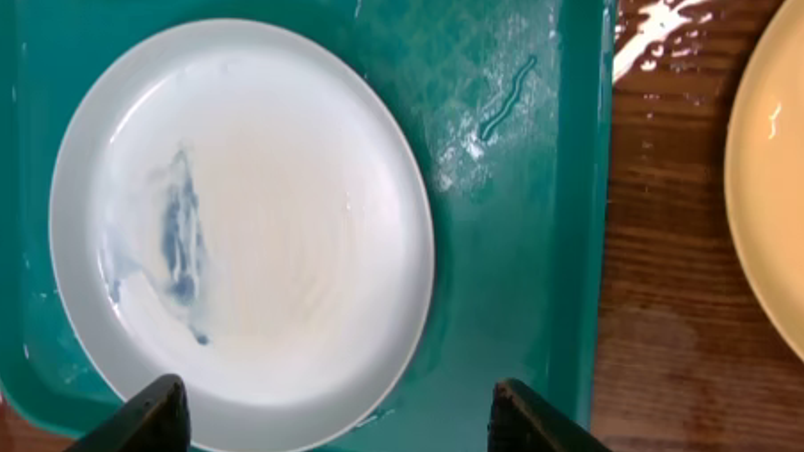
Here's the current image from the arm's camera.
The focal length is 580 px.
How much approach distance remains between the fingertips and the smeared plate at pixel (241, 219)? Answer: About 0.158 meters
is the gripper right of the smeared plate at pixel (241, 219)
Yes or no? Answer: Yes
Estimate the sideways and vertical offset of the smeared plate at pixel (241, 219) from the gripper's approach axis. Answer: Left by 0.043 meters, then down by 0.045 meters
